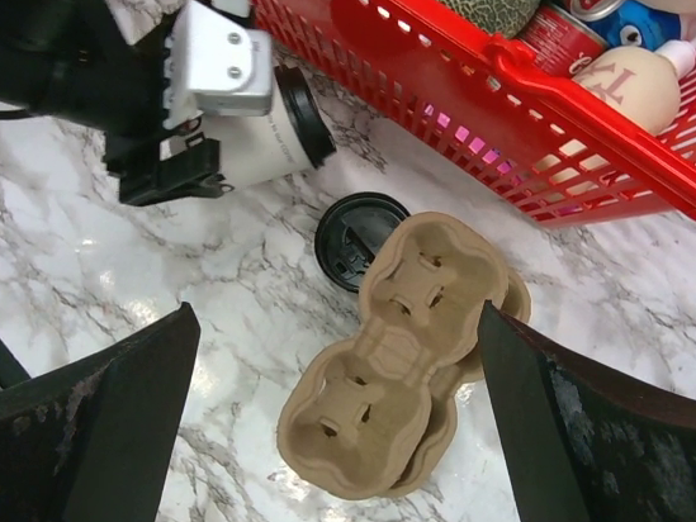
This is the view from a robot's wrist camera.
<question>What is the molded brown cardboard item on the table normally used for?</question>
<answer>It is normally used for carrying takeaway drink cups without spilling them.</answer>
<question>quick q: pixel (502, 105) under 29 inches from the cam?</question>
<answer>Yes</answer>
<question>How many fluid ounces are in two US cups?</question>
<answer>16 fluid ounces</answer>
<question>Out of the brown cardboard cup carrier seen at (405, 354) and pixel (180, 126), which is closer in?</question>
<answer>Pixel (180, 126)</answer>
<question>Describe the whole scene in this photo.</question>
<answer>A white marbled surface holds brown molded cup carriers, a loose black lid and a white paper cup with a black lid. A black and white robotic gripper is at the cup on the left, and a red plastic basket filled with cans and other items sits at the upper right. Dark gripper fingers reach in from the lower left and lower right.</answer>
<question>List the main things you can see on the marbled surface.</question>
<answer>Cardboard cup carriers, a black lid, a white cup, a red basket</answer>
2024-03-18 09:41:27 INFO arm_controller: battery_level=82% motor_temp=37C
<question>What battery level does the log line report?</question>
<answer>The log line reports a battery level of 82%.</answer>
